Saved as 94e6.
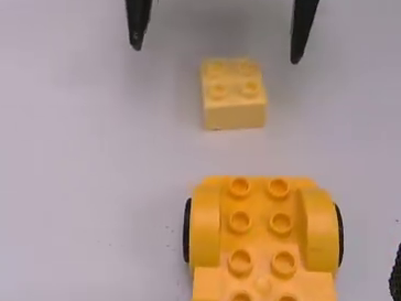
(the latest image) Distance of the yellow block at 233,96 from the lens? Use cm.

22.7 cm from the camera.

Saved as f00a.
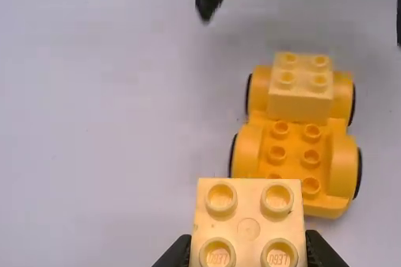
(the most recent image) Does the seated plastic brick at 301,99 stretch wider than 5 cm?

No

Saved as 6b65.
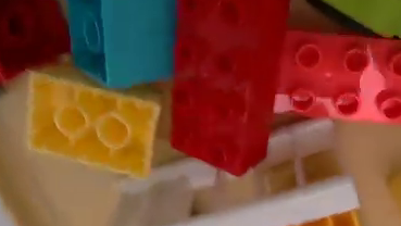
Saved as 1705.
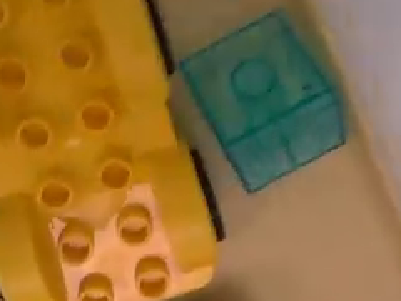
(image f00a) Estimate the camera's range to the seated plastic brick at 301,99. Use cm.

Somewhere near 15.2 cm.

